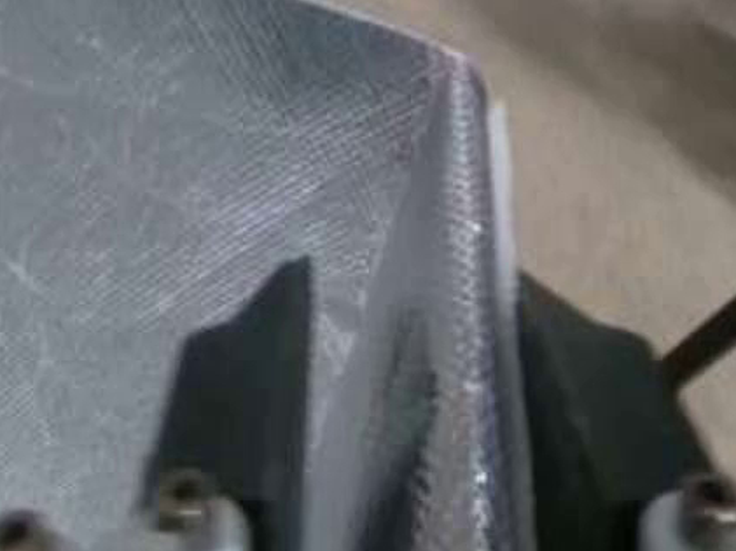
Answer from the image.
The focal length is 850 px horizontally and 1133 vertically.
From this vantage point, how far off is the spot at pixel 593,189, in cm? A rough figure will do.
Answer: Roughly 75 centimeters from the viewpoint.
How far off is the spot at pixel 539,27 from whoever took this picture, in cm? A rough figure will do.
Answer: Its depth is about 95 centimeters.
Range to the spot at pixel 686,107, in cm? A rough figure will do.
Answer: About 92 centimeters.
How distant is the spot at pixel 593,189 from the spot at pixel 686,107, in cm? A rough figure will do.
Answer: About 23 centimeters apart.
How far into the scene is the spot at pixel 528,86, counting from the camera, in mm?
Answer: The camera is 845 millimeters from the spot at pixel 528,86.
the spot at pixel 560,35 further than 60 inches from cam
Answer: no
